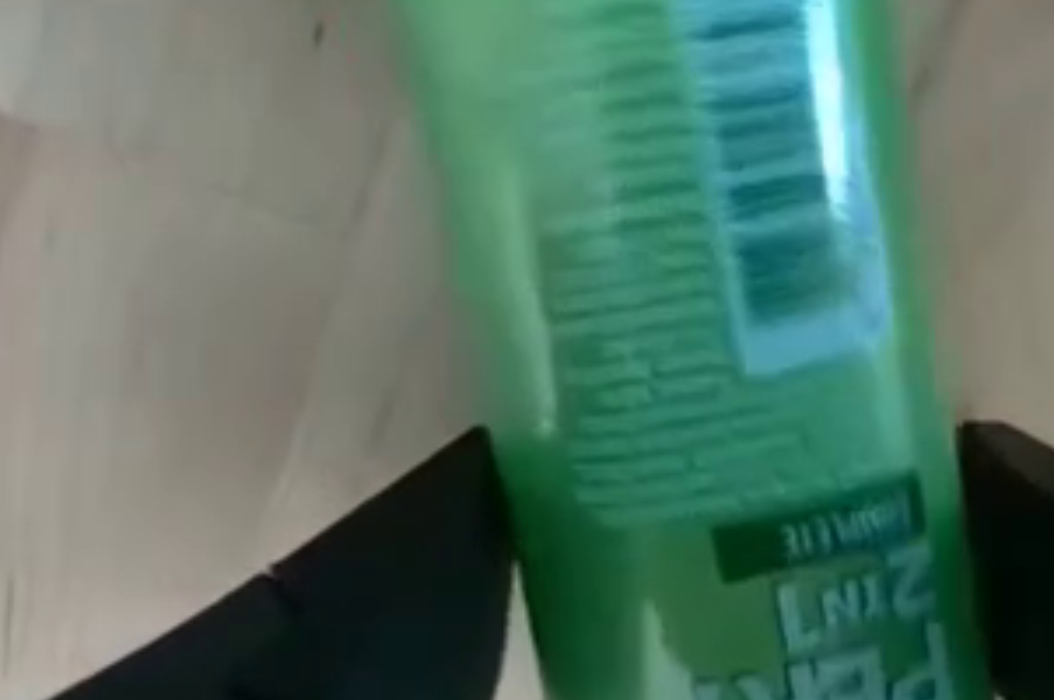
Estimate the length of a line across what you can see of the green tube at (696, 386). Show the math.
Actual size: about 3.2 cm
Edge pixels: (483, 417), (930, 352)
Apparent size = sqrt((930 - 483)^2 + (417 - 352)^2) = 452 px
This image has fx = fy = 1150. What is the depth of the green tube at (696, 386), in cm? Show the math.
Depth = focal length * actual size / apparent size = 1150 * 3.2 / 452 = 8.1 cm
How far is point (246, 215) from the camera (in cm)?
9.4
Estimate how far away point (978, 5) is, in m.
0.09
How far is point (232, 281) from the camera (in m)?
0.10
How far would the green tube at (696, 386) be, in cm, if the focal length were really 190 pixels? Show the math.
Depth = focal length * actual size / apparent size = 190 * 3.2 / 452 = 1.3 cm
